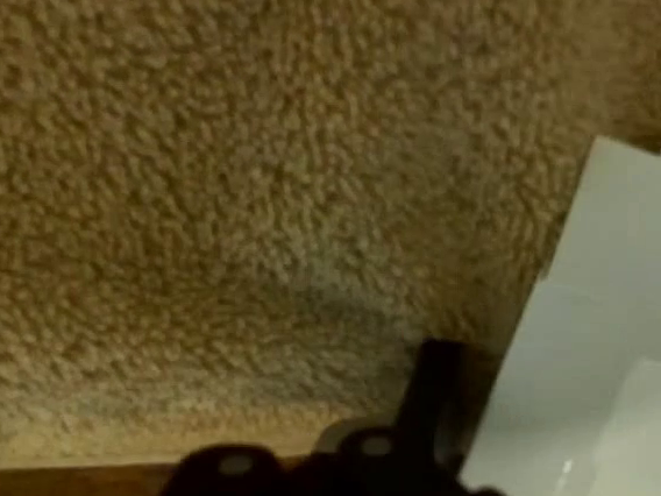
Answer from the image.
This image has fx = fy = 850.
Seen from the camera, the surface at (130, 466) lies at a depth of 16.8 cm.
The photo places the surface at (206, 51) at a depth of 13.2 cm.
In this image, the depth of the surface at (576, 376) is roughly 16.4 cm.
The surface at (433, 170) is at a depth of 14.3 cm.
